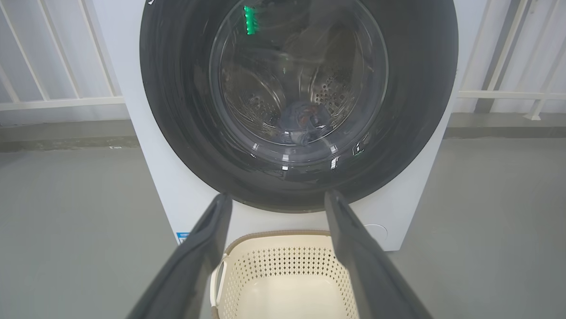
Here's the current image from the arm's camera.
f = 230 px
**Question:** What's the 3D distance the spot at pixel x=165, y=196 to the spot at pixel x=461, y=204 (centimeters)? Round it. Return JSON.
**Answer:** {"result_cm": 91}

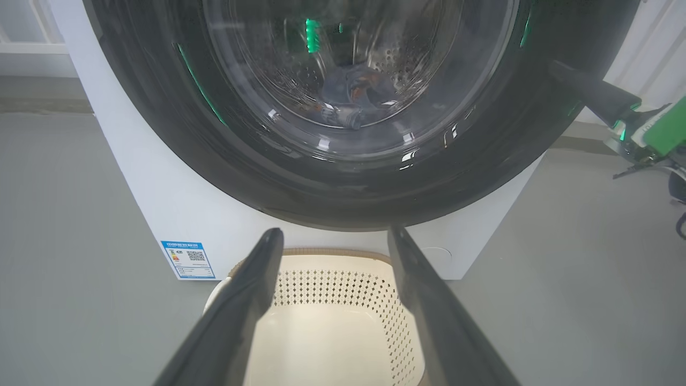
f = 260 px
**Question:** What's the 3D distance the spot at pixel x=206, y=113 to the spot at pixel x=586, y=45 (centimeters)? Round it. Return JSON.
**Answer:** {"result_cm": 37}

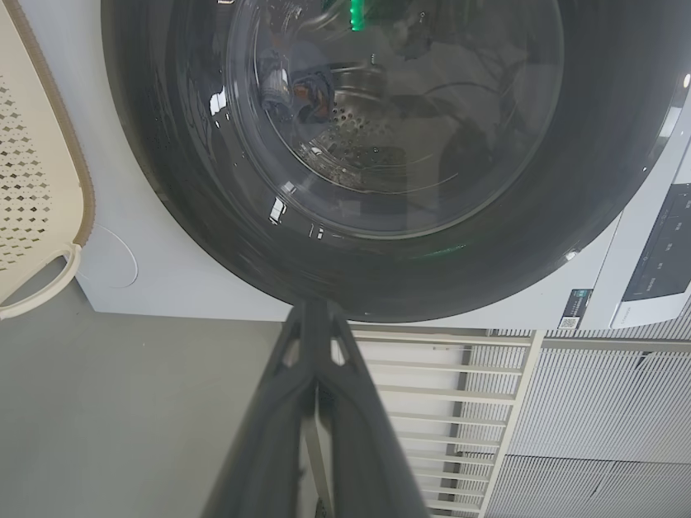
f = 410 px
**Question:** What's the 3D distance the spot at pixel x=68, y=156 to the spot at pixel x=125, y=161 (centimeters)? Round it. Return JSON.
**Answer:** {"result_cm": 5}

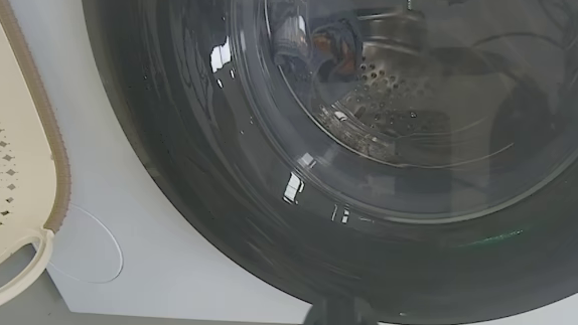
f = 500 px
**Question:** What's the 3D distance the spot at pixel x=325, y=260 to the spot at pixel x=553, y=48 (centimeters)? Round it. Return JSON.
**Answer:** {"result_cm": 24}

